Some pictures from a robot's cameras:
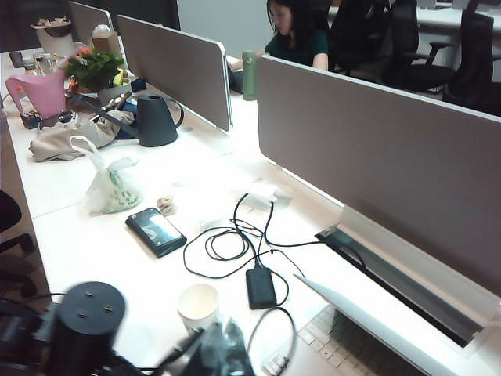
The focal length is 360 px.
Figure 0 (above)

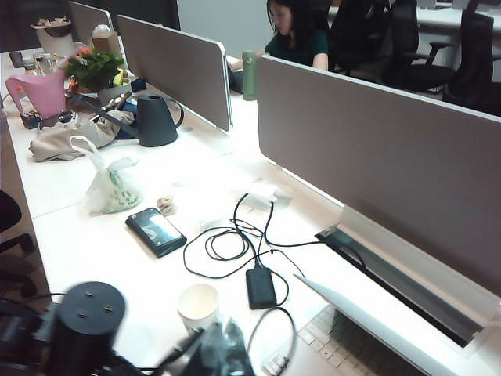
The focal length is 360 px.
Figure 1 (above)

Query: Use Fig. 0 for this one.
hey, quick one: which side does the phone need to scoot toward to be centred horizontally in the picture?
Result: right
